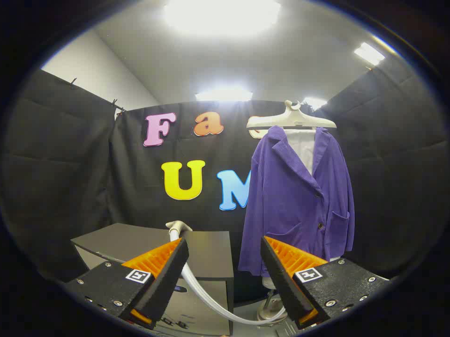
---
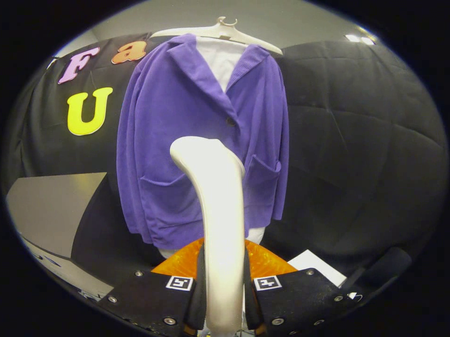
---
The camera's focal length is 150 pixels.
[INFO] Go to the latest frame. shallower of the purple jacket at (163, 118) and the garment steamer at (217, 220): garment steamer
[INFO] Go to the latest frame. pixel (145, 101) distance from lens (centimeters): 23.5
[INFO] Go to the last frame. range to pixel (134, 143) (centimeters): 25.9
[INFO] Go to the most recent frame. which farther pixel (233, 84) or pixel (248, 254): pixel (233, 84)
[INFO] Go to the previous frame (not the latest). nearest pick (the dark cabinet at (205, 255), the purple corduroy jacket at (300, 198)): dark cabinet
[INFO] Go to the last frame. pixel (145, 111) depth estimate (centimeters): 24.3
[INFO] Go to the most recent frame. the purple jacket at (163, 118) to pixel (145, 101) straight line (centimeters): 5.9
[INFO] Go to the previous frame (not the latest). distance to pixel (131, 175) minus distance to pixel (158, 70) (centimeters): -100.8
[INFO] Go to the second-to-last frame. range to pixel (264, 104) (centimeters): 123.0
